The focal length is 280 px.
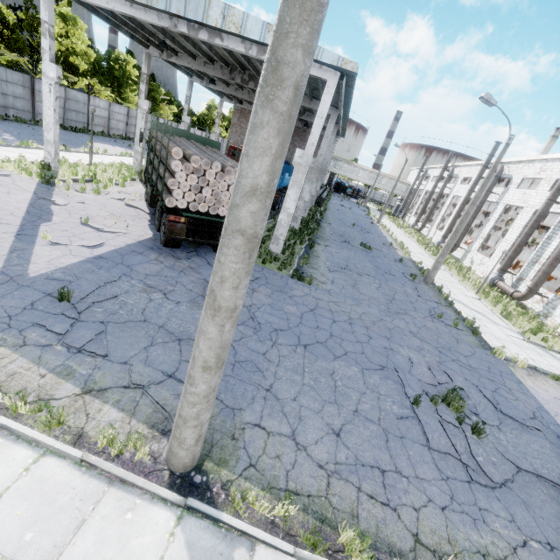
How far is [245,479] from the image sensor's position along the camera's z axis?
421 cm

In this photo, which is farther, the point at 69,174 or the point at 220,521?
the point at 69,174

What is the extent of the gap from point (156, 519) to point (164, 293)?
541cm

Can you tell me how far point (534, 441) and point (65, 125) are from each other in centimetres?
4082

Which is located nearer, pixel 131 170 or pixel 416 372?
pixel 416 372

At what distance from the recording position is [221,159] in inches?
419

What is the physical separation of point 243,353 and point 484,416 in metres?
6.58

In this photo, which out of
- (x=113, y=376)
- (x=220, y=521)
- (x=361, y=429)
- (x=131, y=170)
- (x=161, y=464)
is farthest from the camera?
(x=131, y=170)

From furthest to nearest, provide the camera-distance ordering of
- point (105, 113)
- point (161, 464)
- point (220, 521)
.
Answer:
point (105, 113) > point (161, 464) > point (220, 521)

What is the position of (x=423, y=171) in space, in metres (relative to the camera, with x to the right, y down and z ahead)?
(28.17, -21.27, 55.12)

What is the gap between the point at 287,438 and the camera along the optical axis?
5.03 metres

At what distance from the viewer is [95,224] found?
34.6ft

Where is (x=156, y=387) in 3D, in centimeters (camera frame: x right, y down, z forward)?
(-226, 196, 512)

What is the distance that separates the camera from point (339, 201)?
53.1 metres

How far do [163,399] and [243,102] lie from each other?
33.0 meters

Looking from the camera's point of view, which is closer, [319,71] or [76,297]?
[76,297]

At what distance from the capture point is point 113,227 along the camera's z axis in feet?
35.6

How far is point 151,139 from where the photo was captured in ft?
39.6

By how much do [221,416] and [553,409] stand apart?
10607 mm

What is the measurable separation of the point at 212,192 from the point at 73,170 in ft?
34.9

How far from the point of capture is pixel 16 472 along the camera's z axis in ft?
11.3

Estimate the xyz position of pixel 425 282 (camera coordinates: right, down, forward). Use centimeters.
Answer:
(938, 14, 1803)

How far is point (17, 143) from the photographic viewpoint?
1752 centimetres
